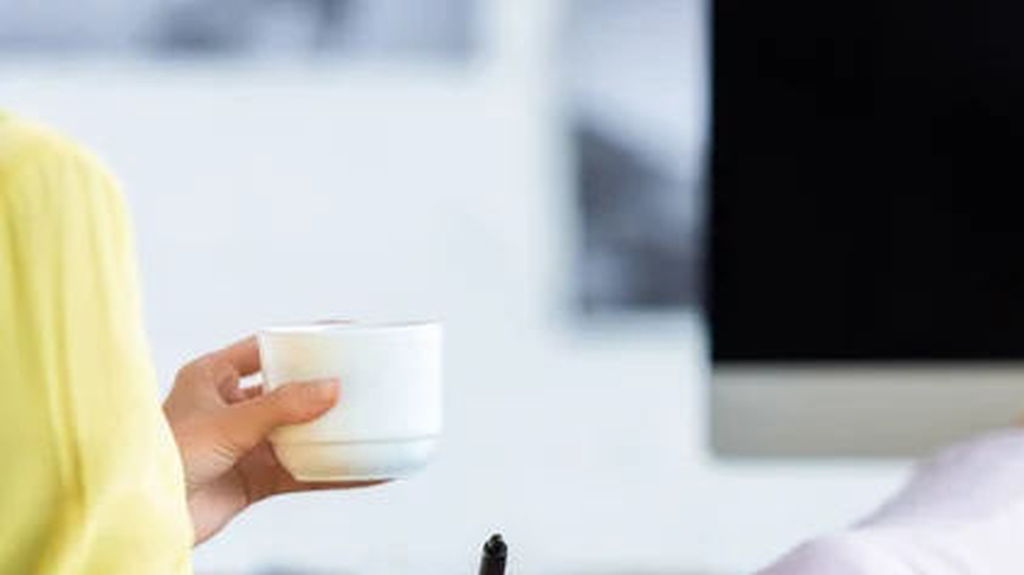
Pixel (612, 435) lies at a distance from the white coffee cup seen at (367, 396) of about 1.19m.
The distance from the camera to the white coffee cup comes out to 1.32m.
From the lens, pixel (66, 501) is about 1.10m away.
